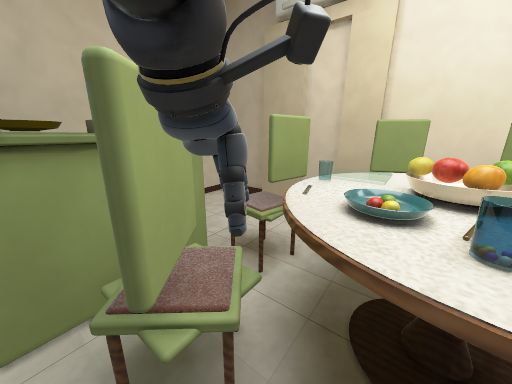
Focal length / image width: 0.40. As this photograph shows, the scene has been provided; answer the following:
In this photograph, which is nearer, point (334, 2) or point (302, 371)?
point (302, 371)

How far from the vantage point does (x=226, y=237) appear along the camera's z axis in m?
2.134

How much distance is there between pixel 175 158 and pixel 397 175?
1403 mm

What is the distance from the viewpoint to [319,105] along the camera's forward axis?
267.6 cm

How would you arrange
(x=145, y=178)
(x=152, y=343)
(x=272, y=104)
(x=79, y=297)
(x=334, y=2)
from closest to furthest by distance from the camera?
(x=145, y=178), (x=152, y=343), (x=79, y=297), (x=334, y=2), (x=272, y=104)

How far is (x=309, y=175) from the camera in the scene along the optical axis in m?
2.950

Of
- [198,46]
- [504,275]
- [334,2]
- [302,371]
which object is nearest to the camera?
[198,46]

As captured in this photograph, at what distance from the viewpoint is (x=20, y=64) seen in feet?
5.928

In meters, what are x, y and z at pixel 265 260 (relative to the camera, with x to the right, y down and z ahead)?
(0.077, 0.558, 1.756)

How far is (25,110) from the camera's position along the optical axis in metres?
1.872

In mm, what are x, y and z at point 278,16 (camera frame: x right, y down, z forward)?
(271, -2117, 2600)

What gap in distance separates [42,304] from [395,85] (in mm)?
3131

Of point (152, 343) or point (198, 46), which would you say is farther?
point (152, 343)

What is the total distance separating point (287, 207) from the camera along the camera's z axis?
79.5 cm

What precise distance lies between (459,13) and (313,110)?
142.9 cm

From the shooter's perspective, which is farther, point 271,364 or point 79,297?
point 79,297

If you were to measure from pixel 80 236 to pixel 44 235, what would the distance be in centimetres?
13.5

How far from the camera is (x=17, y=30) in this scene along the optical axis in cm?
176.4

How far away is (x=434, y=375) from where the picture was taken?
0.890 m

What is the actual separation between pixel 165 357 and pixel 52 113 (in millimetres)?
2494

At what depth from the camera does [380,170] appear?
192.1 cm

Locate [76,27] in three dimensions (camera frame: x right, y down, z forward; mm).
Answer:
(-1700, -1558, 2041)

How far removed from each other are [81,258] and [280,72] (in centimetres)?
282.6
